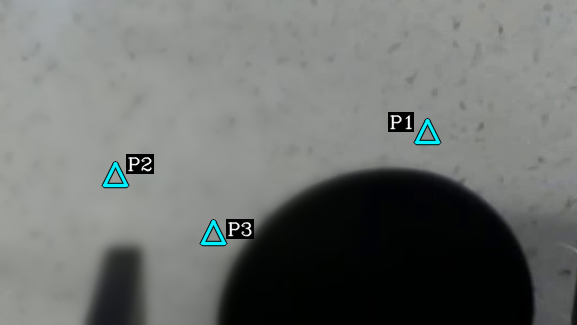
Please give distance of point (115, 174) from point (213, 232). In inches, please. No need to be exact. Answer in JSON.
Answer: {"value_in": 1}
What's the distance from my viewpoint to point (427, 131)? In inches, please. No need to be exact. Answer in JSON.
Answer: {"value_in": 8}
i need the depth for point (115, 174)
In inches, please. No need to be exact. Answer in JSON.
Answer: {"value_in": 8}
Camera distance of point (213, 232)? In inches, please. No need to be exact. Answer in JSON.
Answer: {"value_in": 8}
